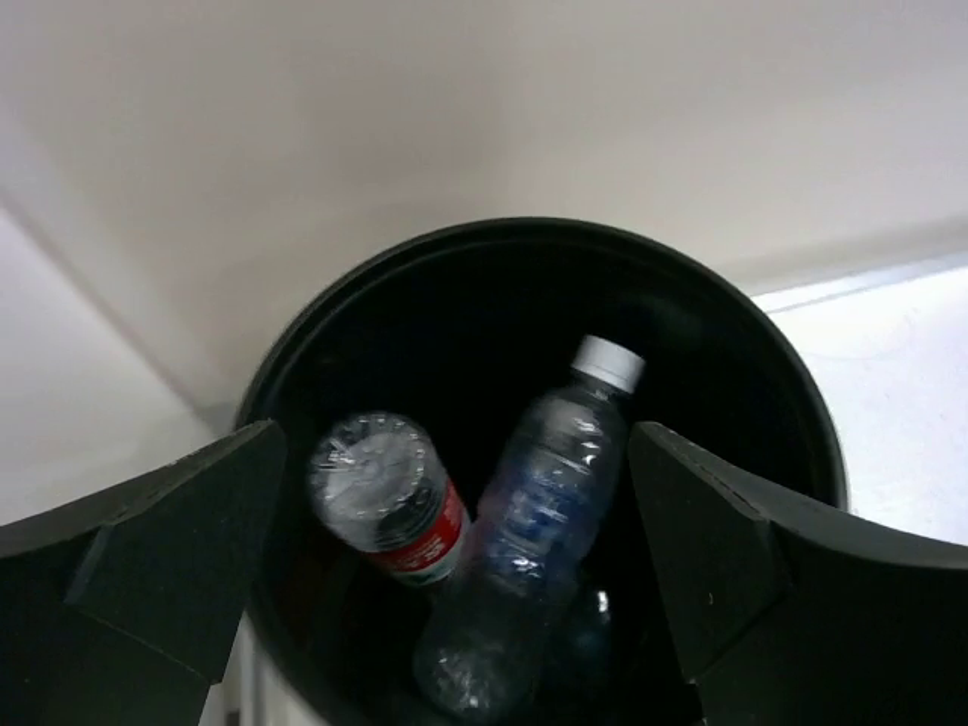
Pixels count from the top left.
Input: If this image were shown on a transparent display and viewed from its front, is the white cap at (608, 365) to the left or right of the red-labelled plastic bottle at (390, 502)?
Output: right
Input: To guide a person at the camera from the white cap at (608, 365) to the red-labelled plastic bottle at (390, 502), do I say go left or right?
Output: left
